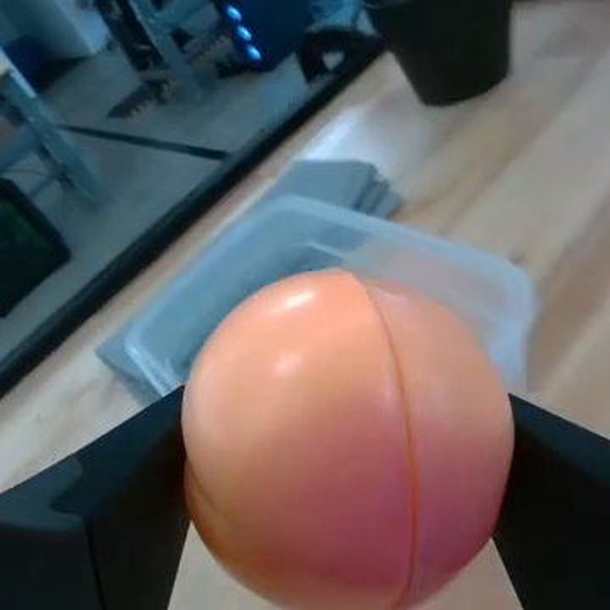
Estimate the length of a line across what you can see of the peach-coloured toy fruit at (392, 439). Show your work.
True size ≈ 4.8 cm
Opposite edges: (185, 439), (512, 439)
Size in pixels = 512 - 185 = 327 px
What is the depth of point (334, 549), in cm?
7.3
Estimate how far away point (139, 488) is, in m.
0.071
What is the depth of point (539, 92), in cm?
41.3
